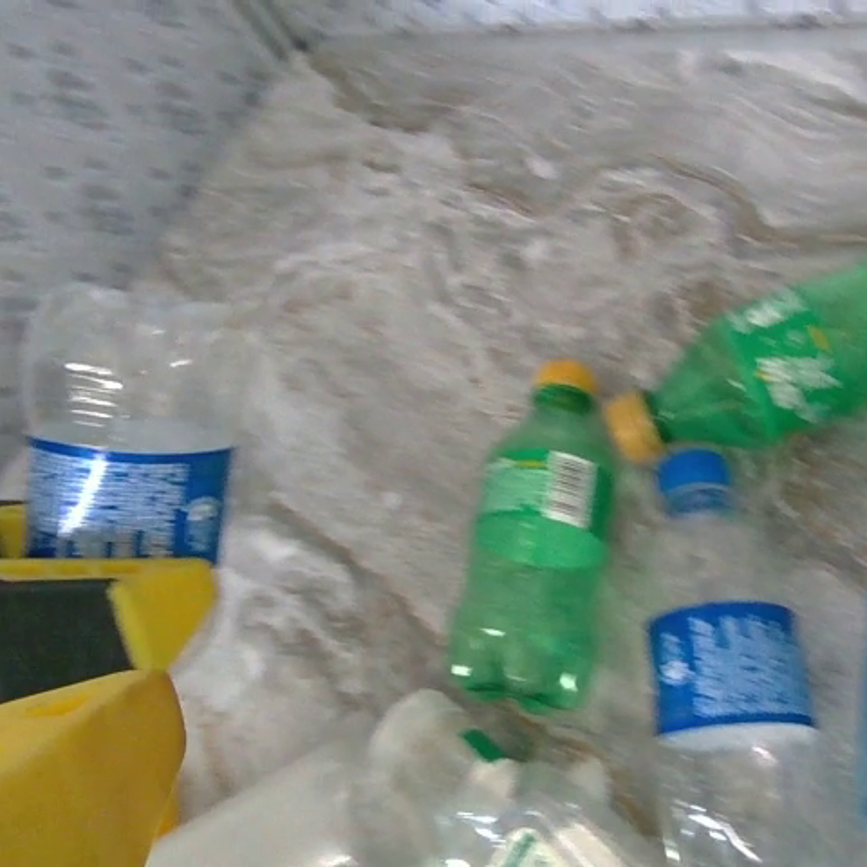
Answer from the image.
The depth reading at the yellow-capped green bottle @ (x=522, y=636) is twenty-seven centimetres.
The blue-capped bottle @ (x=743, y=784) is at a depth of twenty-two centimetres.
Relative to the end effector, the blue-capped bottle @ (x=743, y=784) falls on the right.
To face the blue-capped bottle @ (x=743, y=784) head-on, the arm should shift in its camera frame down.
